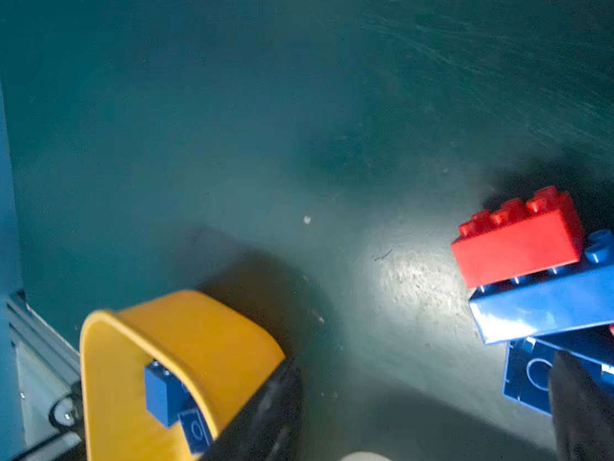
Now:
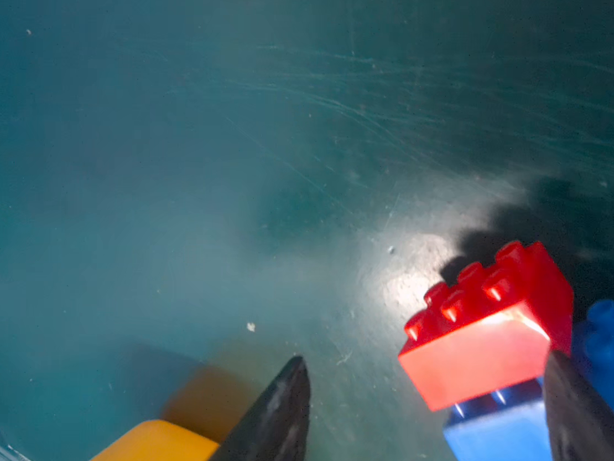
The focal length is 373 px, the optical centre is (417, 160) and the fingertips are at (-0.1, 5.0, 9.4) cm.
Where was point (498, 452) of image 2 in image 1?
[508, 318]
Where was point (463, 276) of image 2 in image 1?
[505, 204]
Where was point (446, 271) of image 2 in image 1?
[486, 203]
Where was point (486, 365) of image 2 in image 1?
[513, 253]
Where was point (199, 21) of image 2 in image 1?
out of view
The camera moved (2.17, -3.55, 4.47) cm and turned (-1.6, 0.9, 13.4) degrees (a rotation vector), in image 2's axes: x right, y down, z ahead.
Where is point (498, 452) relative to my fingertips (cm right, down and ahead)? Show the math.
In image 1: (508, 318)
Lens distortion: small
Corrected for the turn = (508, 318) rotated by (1.6, -0.9, -13.4) degrees = (533, 281)
Parallax in y = 281 - 452 = -171 px
Pixels from centre = 281 - 160 = 121 px
Depth = (focal length × move down - pixels from centre × move ahead) / parallax = (373 × (-3.55) - 121 × 4.47) / (-171) = (-1324.15 - 540.87) / (-171) = -1865.02 / (-171) = 10.9 cm
Right of the camera ≈ 2.4 cm
Down from the camera ≈ 8.0 cm
From the fingertips = (right, down, depth) - fingertips = (2.4, 8.0, 10.9) - (-0.1, 5.0, 9.4) = (2.5, 3.0, 1.5) cm
Between the fingers? no
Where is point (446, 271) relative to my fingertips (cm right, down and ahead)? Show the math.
In image 1: (486, 203)
Lens distortion: small
Corrected for the turn = (486, 203) rotated by (1.6, -0.9, -13.4) degrees = (487, 176)
Parallax in y = 176 - 271 = -95 px
Pixels from centre = 176 - 160 = 16 px
Depth = (focal length × move down - pixels from centre × move ahead) / parallax = (373 × (-3.55) - 16 × 4.47) / (-95) = (-1324.15 - 71.52) / (-95) = -1395.67 / (-95) = 14.7 cm
Right of the camera ≈ 1.1 cm
Down from the camera ≈ 4.1 cm
From the fingertips = (right, down, depth) - fingertips = (1.1, 4.1, 14.7) - (-0.1, 5.0, 9.4) = (1.2, -0.9, 5.3) cm
Between the fingers? no
